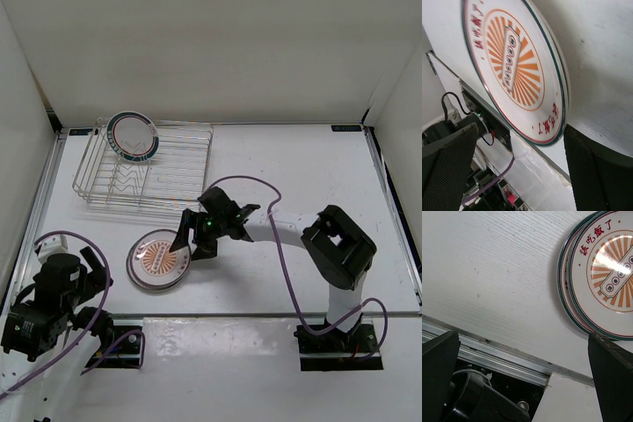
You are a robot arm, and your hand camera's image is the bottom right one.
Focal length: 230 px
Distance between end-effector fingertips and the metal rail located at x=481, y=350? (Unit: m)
0.167 metres.
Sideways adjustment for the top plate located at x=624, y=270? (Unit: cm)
Right: 13.8 centimetres.
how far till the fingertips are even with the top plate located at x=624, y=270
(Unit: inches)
6.9 inches.
